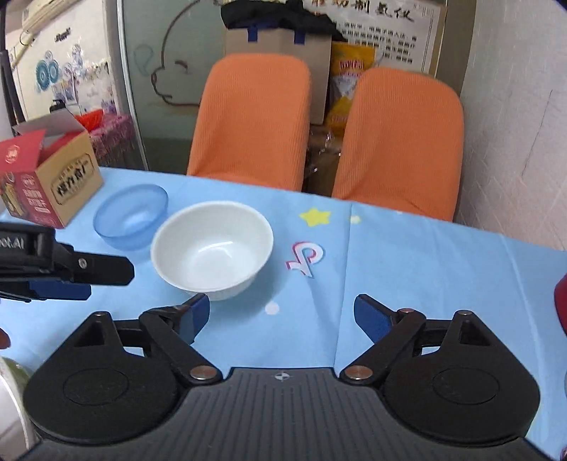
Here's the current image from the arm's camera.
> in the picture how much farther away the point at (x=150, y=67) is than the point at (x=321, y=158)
around 22 centimeters
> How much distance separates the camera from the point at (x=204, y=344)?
around 21 centimeters
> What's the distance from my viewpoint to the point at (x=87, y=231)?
around 30 centimeters
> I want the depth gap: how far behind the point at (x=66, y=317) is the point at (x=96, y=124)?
around 107 centimeters
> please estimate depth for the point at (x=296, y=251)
around 29 centimeters
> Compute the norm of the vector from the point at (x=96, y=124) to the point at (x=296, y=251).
around 171 centimeters
